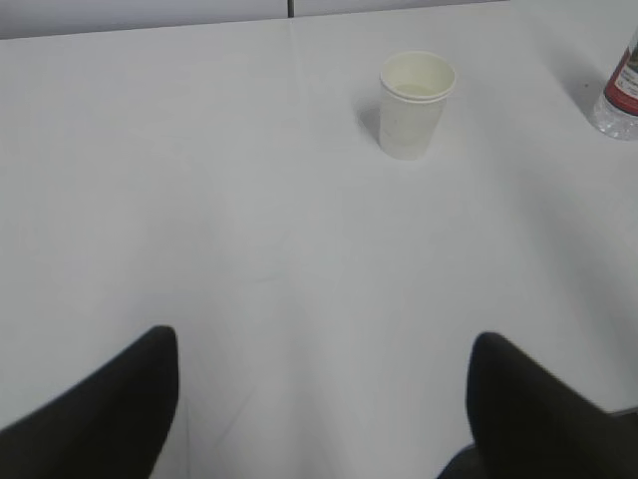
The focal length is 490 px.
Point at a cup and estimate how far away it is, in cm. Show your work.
Pixel: (417, 79)
Opposite edges: (415, 158), (418, 50)
Apparent size = √((418 - 415)² + (158 - 50)²) = 108 px
True size ≈ 10.3 cm
Distance from the camera = focal length × true size / apparent size = 490 × 10.3 / 108 = 46.7 cm
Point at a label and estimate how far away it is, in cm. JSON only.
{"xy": [621, 90], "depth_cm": 49.6}
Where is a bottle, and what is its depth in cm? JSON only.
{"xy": [614, 114], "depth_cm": 51.4}
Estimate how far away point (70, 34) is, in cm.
63.1
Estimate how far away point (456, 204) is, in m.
0.461
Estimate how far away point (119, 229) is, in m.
0.433
